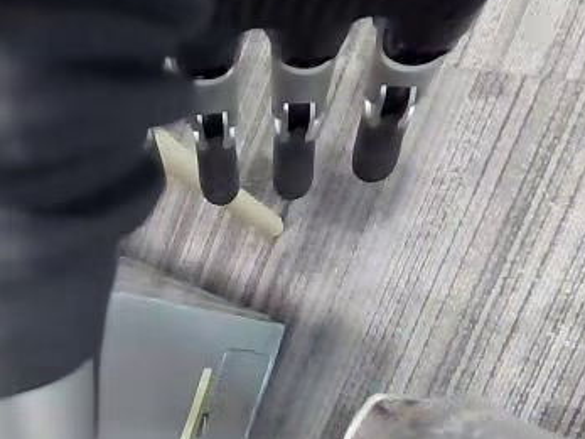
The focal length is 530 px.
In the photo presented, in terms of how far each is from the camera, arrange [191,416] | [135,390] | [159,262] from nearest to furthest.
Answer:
[135,390] → [191,416] → [159,262]

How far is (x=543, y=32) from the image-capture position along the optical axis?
0.54 meters

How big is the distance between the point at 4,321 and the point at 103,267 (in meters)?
0.01

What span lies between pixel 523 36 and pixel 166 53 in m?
0.54

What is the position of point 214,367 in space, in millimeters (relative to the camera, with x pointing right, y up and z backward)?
(-61, -118, -411)

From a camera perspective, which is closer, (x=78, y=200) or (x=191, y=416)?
(x=78, y=200)

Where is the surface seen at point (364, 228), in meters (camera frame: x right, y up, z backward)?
(0.068, -0.011, -0.535)

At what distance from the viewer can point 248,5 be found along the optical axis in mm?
83

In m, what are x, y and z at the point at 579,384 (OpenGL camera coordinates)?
(0.216, -0.128, -0.434)

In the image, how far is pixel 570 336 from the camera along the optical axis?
448 millimetres

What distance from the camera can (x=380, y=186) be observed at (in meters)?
0.54

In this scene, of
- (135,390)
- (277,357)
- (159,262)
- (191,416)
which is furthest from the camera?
(159,262)

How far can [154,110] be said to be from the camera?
0.205ft

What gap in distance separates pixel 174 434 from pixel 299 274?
220 millimetres

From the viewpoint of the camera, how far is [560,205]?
48.2 centimetres

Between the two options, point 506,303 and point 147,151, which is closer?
point 147,151

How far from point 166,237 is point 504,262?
353 mm

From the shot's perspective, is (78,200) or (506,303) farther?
(506,303)

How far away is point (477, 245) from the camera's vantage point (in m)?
0.49

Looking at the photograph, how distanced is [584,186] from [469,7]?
42.7cm

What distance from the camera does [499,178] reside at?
1.662 ft

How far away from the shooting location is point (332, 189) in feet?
1.84

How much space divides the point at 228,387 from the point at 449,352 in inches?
7.52
